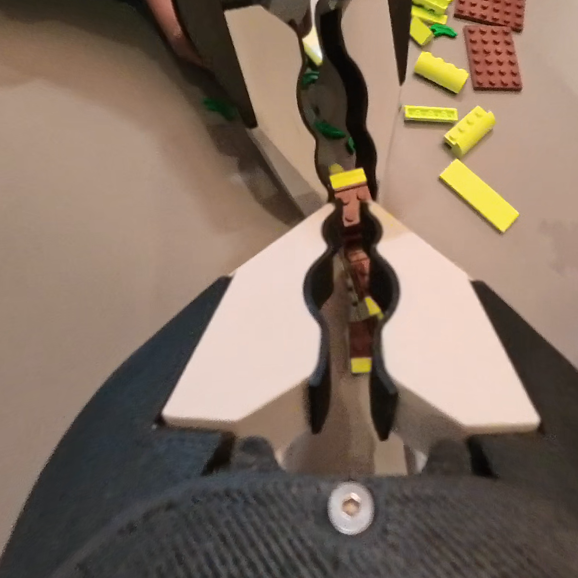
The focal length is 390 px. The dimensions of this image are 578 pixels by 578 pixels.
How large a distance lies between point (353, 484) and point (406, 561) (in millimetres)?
10

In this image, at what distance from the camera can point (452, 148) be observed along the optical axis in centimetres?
20.8

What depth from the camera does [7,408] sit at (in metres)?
0.205

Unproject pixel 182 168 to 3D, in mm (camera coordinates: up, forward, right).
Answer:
(67, 219, -56)

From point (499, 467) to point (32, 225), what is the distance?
233 millimetres

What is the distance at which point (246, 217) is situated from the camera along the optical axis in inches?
8.36

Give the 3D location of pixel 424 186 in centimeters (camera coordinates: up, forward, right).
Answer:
(6.0, 20.9, 7.9)

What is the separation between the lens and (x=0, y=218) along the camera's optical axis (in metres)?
0.220

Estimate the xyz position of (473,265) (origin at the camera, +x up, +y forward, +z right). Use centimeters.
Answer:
(1.3, 20.0, 10.2)

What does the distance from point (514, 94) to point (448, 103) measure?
0.045 meters

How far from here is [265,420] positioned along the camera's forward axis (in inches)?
2.77

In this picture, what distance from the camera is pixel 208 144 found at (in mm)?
220

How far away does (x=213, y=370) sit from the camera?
0.078 m

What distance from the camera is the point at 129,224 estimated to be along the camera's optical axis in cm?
21.5

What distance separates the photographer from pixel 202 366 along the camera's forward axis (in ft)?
0.259
